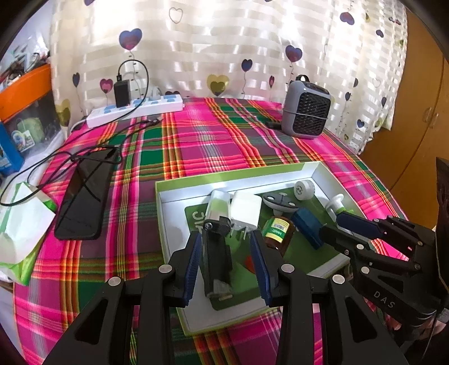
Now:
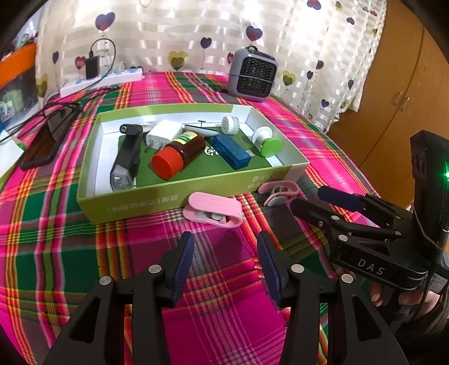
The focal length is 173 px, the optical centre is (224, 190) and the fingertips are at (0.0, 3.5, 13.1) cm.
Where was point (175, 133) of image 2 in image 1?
[259, 216]
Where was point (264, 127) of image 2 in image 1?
[339, 195]
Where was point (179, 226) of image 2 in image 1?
[276, 320]
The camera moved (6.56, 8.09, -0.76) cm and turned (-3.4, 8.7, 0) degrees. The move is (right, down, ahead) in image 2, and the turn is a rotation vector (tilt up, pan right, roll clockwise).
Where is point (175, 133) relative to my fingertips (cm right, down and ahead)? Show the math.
In image 1: (259, 216)
Lens distortion: small
Without the rotation = (259, 216) rotated by (3.4, -8.7, 0) degrees = (232, 205)
Disparity in y = 205 - 133 = 72 px
Pixels from centre = 205 - 190 = 15 px
Depth = (focal length * move down - pixels from centre * move ahead) / disparity = (173 * 8.09 - 15 * (-0.76)) / 72 = (1399.57 - (-11.4)) / 72 = 1410.97 / 72 = 19.6 cm
Right of the camera ≈ -5.9 cm
Down from the camera ≈ -6.9 cm
From the fingertips = (right, down, depth) - fingertips = (-5.9, -6.9, 19.6) - (0.0, 3.5, 13.1) = (-5.9, -10.4, 6.5) cm
Between the fingers? no
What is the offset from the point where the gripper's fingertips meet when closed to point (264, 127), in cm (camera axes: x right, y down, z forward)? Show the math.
In image 1: (339, 195)
Lens distortion: too large to triangulate
Depth ≈ 22.1 cm
Right of the camera ≈ 5.5 cm
Down from the camera ≈ -8.6 cm
From the fingertips = (right, down, depth) - fingertips = (5.5, -8.6, 22.1) - (0.0, 3.5, 13.1) = (5.5, -12.1, 9.0) cm
Between the fingers? no
